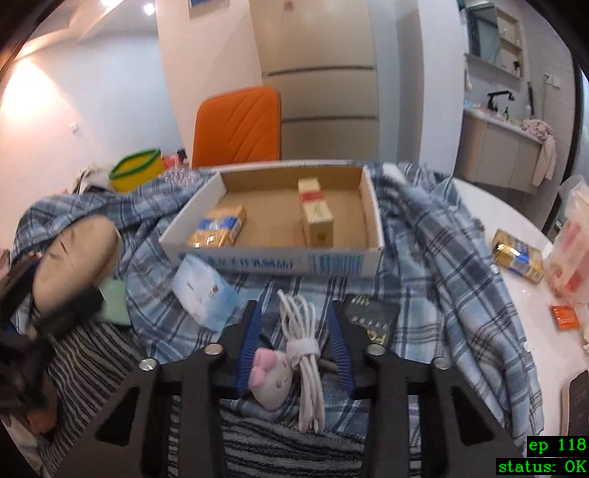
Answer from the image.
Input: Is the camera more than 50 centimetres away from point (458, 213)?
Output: nope
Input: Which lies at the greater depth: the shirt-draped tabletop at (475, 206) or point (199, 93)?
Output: point (199, 93)
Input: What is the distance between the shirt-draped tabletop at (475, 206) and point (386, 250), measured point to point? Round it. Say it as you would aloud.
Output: twenty-three centimetres
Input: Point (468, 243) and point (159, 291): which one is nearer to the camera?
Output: point (468, 243)
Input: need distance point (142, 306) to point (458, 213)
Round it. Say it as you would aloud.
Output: forty centimetres
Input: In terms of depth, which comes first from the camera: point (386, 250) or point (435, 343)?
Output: point (435, 343)
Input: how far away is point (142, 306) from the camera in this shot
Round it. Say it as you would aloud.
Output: twenty centimetres
